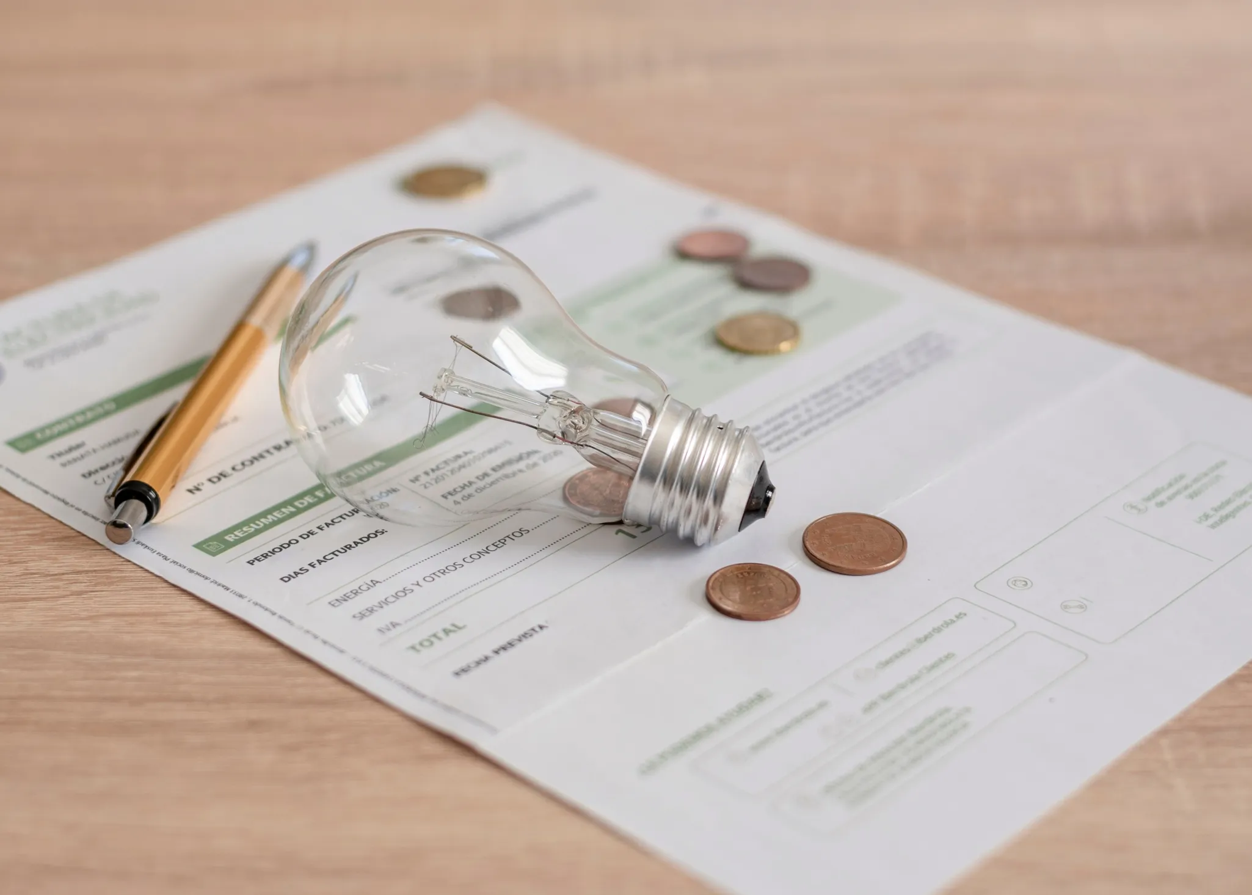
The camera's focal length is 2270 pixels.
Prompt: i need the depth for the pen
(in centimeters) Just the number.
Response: 50.6

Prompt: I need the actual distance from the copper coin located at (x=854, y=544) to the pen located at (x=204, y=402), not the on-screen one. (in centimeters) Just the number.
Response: 14.9

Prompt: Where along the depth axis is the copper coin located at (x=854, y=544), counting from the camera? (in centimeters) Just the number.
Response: 46.9

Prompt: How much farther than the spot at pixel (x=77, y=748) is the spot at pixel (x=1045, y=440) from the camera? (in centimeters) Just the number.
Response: 8.0

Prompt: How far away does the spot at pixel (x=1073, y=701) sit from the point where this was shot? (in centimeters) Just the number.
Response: 42.8

